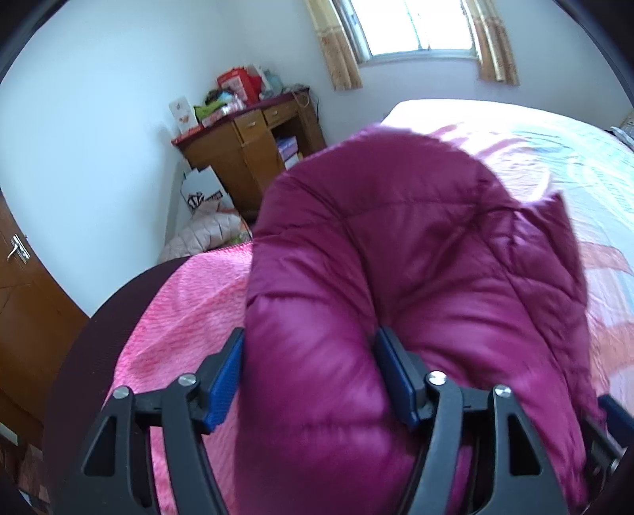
the desk at (246, 158) camera depth ... 132.5 centimetres
the point at (327, 420) depth from viewpoint ... 7.6 centimetres
range the desk at (246, 158) to the point at (244, 193) ... 26.8 centimetres
the point at (204, 208) distance from viewpoint ... 153.9 centimetres
range the point at (224, 360) to the point at (460, 136) ... 56.7 centimetres
closer one (the point at (460, 136), the point at (244, 193)) ... the point at (460, 136)
distance from the point at (204, 208) to the point at (242, 163) ... 42.8 centimetres
viewer distance to the point at (242, 163) ... 136.6 centimetres
